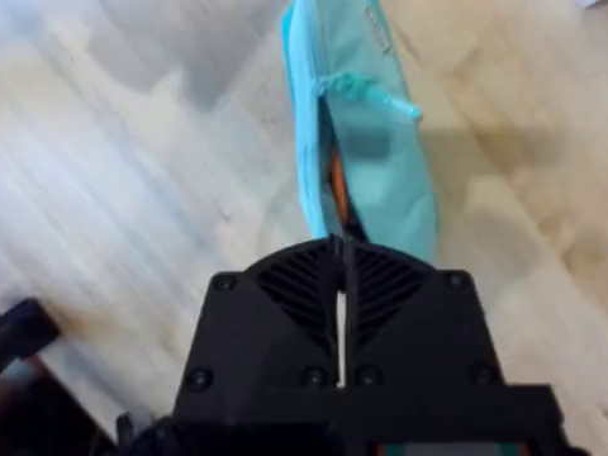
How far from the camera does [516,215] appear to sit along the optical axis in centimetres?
37.9

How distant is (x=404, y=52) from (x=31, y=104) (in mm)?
321

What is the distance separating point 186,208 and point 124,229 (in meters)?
0.061

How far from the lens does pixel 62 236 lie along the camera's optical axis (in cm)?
43.7

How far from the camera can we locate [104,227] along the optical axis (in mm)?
430

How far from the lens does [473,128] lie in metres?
0.370

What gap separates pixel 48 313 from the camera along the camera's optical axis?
45.6 cm

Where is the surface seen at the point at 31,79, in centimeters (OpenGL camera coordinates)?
(-23.2, 12.7, -41.1)

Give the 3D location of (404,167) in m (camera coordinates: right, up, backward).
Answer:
(0.071, 0.043, -0.323)

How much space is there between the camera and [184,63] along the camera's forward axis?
39.1 cm

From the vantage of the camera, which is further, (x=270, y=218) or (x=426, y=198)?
(x=270, y=218)

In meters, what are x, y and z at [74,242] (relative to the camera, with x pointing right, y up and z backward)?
(-0.208, -0.013, -0.436)

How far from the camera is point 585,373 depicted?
0.397 metres

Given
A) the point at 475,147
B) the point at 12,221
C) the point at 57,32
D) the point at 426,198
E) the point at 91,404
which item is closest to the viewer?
the point at 426,198

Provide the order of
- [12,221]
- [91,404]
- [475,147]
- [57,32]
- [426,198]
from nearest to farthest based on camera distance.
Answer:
[426,198], [475,147], [57,32], [12,221], [91,404]

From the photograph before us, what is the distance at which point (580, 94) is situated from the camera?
354 mm

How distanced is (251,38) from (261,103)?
0.170 feet

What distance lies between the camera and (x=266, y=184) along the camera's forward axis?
15.82 inches

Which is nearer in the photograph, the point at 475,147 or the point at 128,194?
the point at 475,147

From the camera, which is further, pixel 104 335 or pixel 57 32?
pixel 104 335

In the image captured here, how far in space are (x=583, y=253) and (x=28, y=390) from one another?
0.536 metres

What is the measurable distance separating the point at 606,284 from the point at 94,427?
0.500m

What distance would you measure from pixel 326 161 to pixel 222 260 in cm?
16.4
